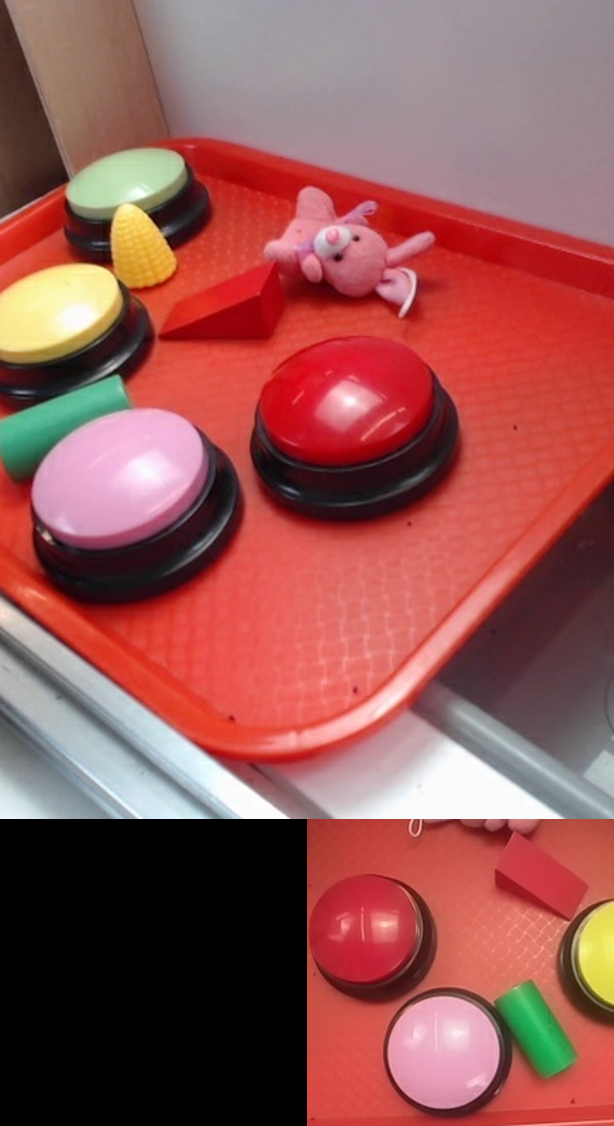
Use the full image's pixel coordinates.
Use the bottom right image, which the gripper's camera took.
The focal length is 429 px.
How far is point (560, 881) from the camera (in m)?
0.295
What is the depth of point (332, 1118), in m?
0.303
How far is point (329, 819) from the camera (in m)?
0.310
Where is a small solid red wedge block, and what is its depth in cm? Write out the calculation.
Pixel: (541, 875)
Edge pixels: (500, 855), (582, 900)
Apparent size = sqrt((582 - 500)^2 + (900 - 855)^2) = 94 px
True size: about 6.4 cm
Depth = focal length * true size / apparent size = 429 * 6.4 / 94 = 29.2 cm
